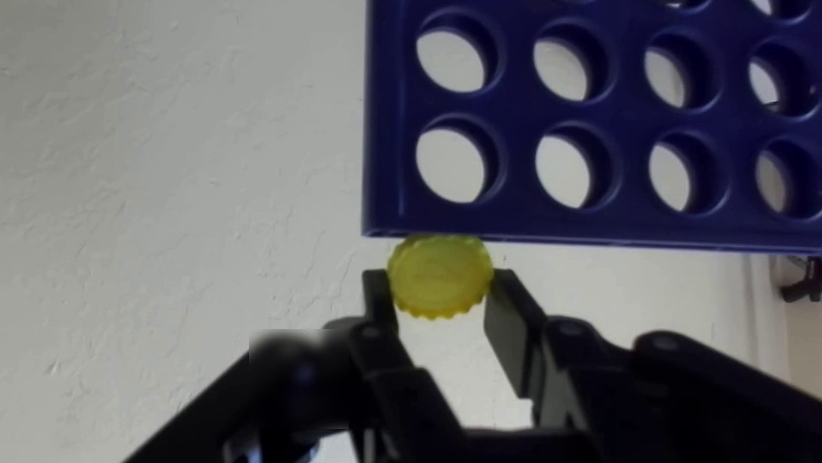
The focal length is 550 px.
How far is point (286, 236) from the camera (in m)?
0.314
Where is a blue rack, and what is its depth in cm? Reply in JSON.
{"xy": [716, 33], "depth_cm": 16.9}
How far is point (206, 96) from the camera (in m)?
0.286
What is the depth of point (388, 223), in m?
0.149
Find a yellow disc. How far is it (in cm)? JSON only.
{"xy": [440, 264], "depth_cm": 16.0}
